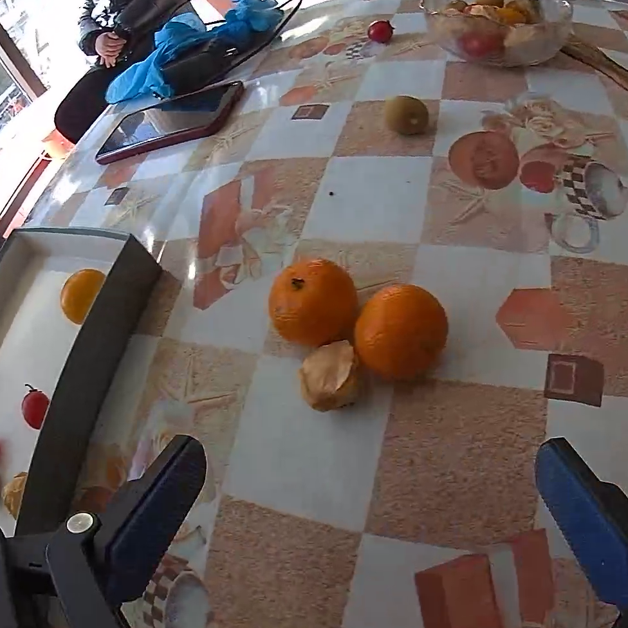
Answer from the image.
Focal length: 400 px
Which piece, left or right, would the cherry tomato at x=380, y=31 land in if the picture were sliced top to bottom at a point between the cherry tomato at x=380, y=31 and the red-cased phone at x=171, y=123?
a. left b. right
b
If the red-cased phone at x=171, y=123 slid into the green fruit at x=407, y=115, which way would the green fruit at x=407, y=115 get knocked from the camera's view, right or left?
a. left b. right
b
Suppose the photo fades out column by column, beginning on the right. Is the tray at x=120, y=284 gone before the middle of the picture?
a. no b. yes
a
